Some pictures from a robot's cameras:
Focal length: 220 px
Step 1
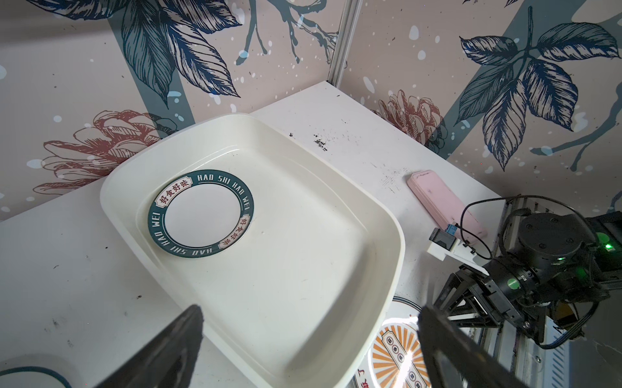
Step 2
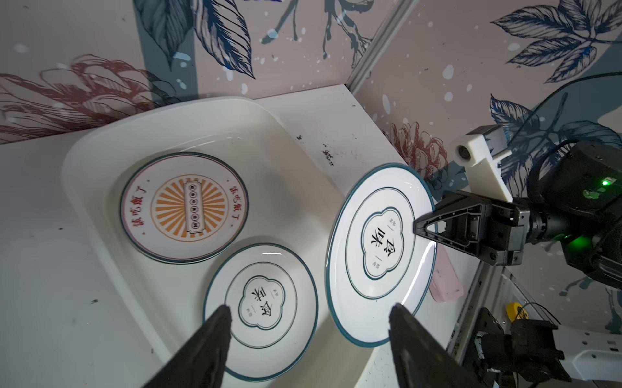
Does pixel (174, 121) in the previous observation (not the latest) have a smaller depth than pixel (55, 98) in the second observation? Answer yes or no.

No.

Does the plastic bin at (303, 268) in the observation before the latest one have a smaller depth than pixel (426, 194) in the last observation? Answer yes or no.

No.

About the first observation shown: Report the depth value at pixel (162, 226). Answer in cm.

38.7

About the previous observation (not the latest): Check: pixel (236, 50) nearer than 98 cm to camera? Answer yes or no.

Yes.

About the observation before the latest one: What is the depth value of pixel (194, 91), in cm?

51.2

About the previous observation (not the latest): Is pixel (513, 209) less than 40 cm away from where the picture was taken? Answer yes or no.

No.

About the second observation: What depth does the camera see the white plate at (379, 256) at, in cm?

24.0

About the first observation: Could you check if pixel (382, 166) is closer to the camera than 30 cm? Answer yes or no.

No.

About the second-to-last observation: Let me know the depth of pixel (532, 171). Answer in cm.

61.4

